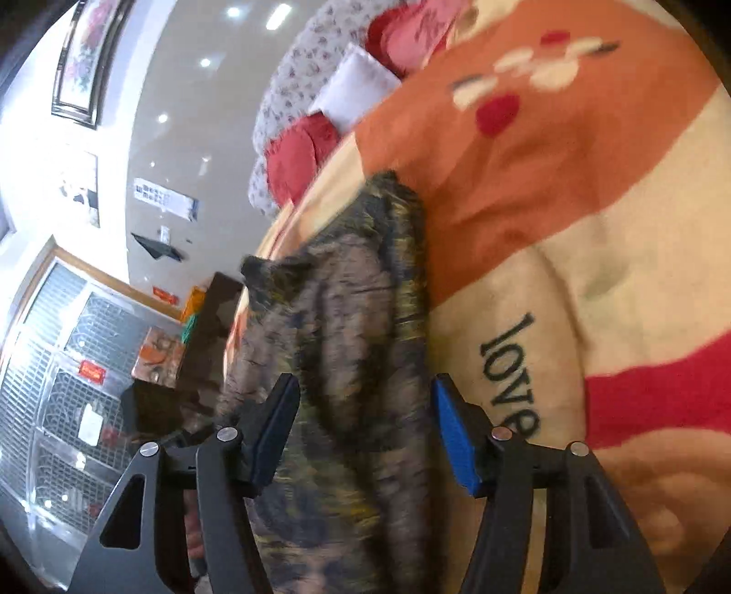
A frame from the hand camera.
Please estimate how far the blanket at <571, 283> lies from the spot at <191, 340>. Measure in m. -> About 1.928 metres
